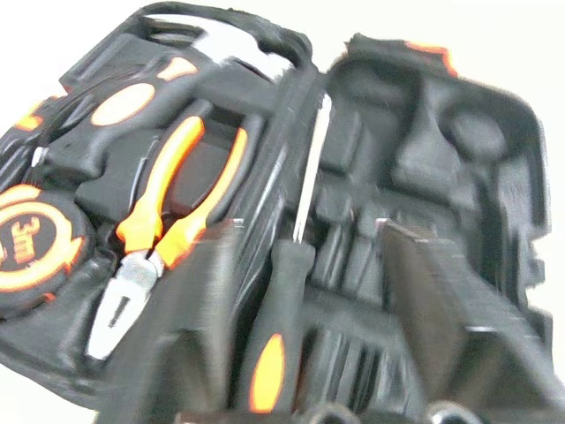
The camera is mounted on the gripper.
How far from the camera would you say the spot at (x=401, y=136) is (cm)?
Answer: Roughly 21 centimetres.
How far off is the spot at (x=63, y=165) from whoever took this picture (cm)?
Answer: Roughly 16 centimetres.
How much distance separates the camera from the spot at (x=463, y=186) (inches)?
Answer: Roughly 8 inches.
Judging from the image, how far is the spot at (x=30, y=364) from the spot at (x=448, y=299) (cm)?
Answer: Roughly 14 centimetres.
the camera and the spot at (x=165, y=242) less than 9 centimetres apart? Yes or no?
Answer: No.
